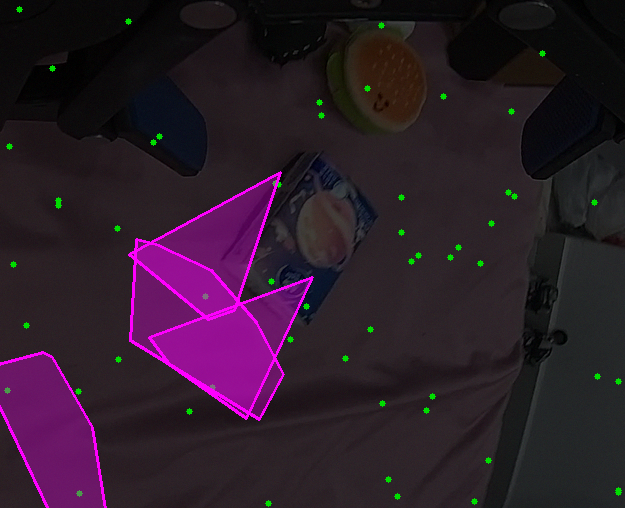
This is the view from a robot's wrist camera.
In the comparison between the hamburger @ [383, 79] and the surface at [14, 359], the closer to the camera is the surface at [14, 359].
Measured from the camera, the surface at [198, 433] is 231 mm away.
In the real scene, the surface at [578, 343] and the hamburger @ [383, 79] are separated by 1173 mm, point to point.
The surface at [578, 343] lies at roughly 1199 mm from the camera.
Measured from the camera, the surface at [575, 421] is 1187 mm away.
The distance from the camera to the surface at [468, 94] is 331 mm.
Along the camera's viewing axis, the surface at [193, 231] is 221 mm out.
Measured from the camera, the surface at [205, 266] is 228 mm away.
